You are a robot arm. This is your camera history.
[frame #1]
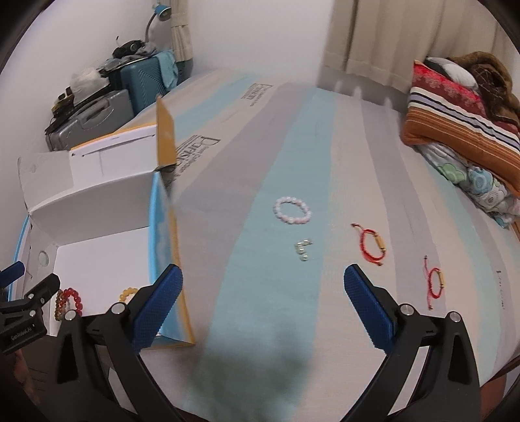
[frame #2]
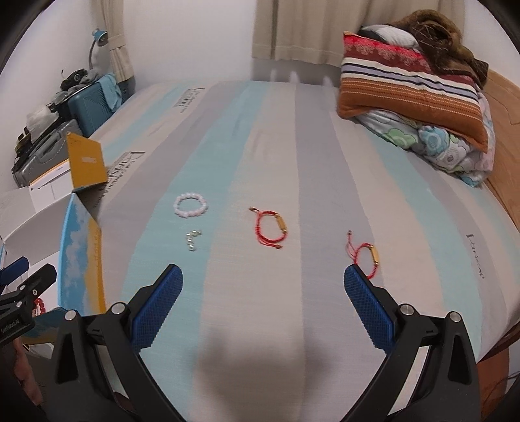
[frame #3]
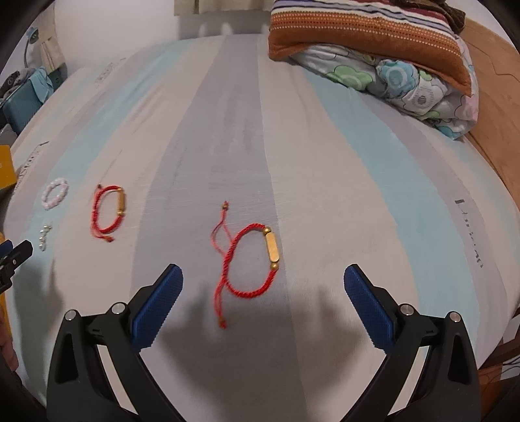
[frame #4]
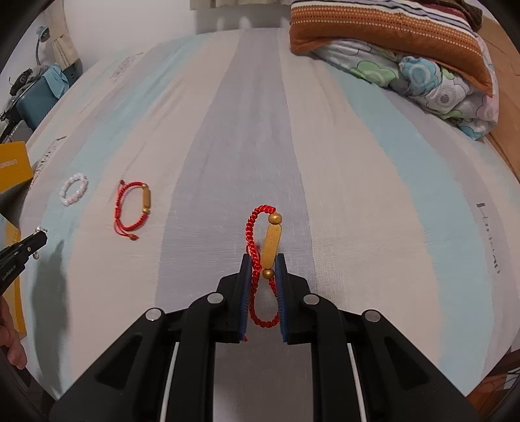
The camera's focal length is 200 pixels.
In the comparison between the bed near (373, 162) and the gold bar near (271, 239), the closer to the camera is the gold bar.
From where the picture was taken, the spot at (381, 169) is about twenty-five centimetres away.
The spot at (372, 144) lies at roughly twenty-eight centimetres from the camera.
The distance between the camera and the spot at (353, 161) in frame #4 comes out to twenty-five centimetres.
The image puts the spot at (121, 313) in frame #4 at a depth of fourteen centimetres.
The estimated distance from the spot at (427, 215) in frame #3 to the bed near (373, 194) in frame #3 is eleven centimetres.
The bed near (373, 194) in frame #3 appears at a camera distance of twenty-four centimetres.
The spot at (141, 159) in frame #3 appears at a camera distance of twenty-four centimetres.
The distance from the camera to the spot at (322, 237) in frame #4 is nineteen centimetres.
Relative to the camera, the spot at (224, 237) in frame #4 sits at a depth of nineteen centimetres.
